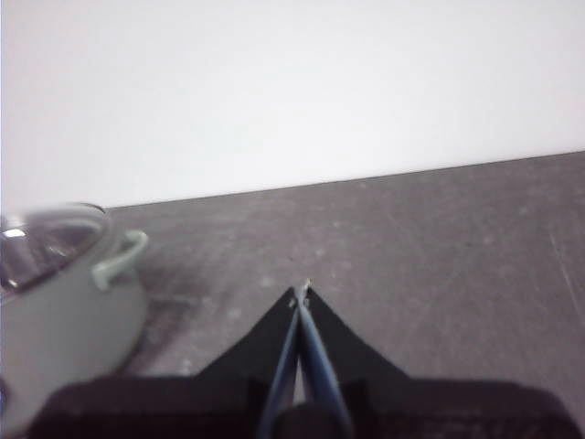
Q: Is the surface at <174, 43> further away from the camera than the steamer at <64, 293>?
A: Yep.
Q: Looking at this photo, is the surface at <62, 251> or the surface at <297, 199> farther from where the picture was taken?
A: The surface at <297, 199>.
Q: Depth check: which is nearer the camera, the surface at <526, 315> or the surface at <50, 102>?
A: The surface at <526, 315>.
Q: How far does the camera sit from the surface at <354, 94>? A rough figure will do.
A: 720 mm.
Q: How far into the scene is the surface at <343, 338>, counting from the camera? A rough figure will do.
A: 95 mm.
